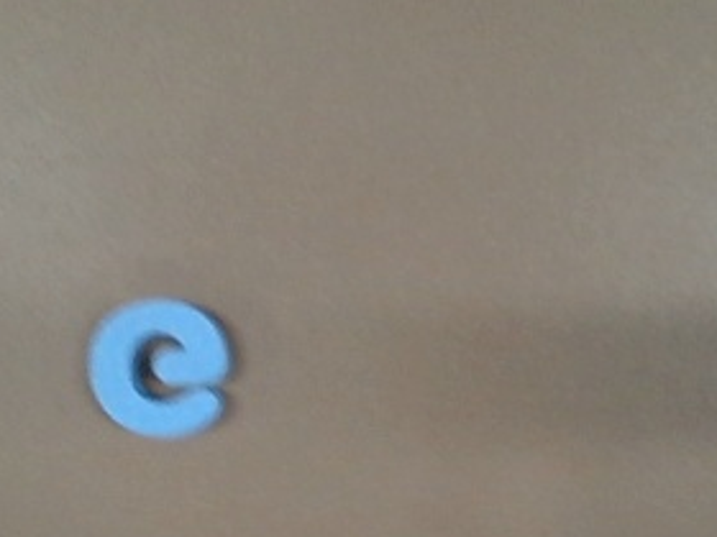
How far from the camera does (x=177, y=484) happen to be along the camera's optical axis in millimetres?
234

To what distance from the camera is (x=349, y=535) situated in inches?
9.24

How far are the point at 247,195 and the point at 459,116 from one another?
0.053 metres

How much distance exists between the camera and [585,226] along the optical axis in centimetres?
23.6

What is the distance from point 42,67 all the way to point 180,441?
0.094 meters

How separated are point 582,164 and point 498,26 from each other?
0.037 metres

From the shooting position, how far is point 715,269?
236 millimetres

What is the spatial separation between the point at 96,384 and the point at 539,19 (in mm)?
132

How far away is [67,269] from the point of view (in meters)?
0.235

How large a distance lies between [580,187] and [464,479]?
0.074 metres

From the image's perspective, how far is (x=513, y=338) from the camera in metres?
0.236

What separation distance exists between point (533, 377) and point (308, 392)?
53 millimetres

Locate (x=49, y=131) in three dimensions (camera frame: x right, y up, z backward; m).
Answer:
(-0.073, 0.032, -0.235)

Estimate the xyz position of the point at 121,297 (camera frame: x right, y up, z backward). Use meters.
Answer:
(-0.057, -0.007, -0.235)

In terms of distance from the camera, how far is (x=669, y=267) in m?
0.236

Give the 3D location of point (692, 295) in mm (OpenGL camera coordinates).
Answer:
(78, -7, -236)

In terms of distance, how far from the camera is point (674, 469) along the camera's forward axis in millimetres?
236

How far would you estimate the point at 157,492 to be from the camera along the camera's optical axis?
23.4 centimetres
